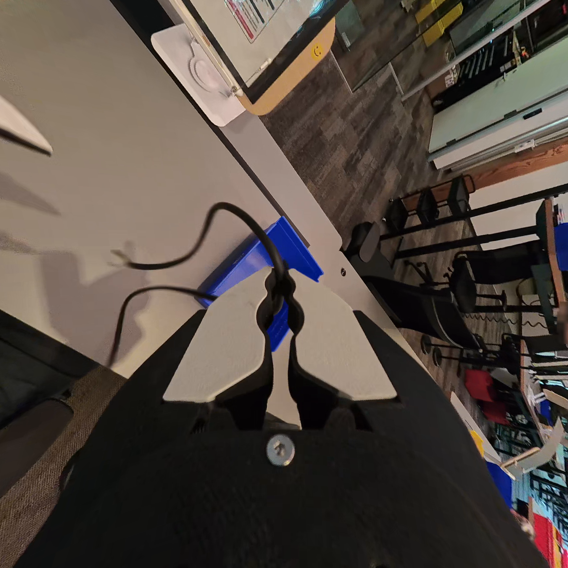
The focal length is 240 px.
Q: Report the depth value at the point at (519, 320). [meters] Round it. Answer in a sentence.
A: I'd estimate 5.0 m.
Q: What distance separates the point at (429, 270) from the camera, in meters? Round it. Answer in a sentence.
A: It's roughly 3.4 m from the lens.
Q: Check which of the point at (355, 526) and the point at (534, 369) is farther from the camera. Answer in a sentence.
A: The point at (534, 369) is the more distant one.
Q: For the log: distance between the point at (312, 532) and the point at (534, 369), in meters? Round it. Tell me briefly.
A: About 4.7 m.
Q: The point at (503, 5) or the point at (484, 311), which one's closer? Answer in a sentence.
A: That would be the point at (484, 311).
Q: how far apart the point at (503, 5) and the point at (355, 526)
[meters] Round it. Tell me briefly.
A: approx 6.3 m
Q: What's the spatial distance between the point at (484, 311) and the point at (519, 320), in meters? Round it. Tell me briefly.
A: Around 3.6 m, point to point.
